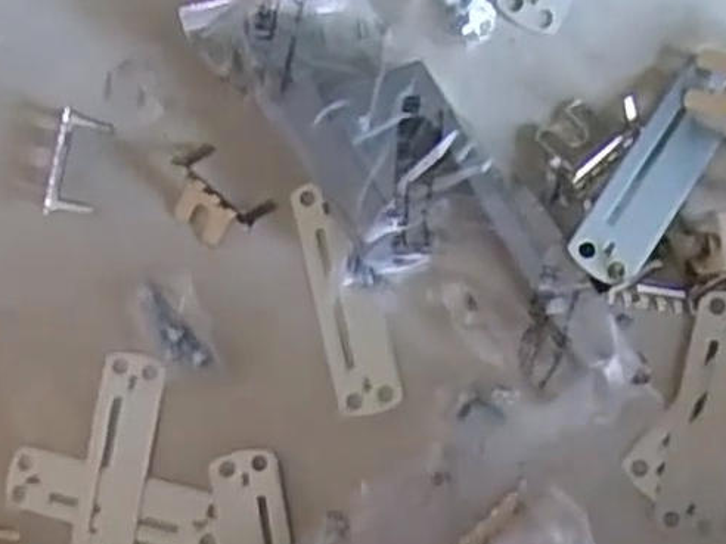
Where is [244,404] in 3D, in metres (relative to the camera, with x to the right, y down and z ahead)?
(-0.048, 0.054, 0.447)

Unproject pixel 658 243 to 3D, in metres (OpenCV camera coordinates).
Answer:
(0.113, -0.011, 0.415)

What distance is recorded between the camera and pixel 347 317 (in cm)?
44.0

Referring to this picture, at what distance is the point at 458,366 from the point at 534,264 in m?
0.054

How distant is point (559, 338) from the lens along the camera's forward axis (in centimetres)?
40.2

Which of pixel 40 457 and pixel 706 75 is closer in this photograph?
pixel 706 75

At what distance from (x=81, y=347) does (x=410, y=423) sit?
0.463ft

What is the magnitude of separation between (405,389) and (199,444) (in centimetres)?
8.7

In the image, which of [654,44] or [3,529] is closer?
[654,44]

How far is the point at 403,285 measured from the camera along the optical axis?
1.400ft

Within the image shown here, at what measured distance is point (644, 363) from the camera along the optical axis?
1.335 ft

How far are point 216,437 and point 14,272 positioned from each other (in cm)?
11.1

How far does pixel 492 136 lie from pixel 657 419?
0.420 feet

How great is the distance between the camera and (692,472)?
0.416m

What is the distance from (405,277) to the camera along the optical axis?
0.425 m

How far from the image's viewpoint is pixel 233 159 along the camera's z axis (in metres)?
0.451

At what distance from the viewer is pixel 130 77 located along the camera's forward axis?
18.22 inches

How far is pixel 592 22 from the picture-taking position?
1.395 feet

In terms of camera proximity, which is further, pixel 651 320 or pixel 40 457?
pixel 40 457

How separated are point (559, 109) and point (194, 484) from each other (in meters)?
0.212

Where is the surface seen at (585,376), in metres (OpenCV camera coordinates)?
(0.082, 0.039, 0.403)
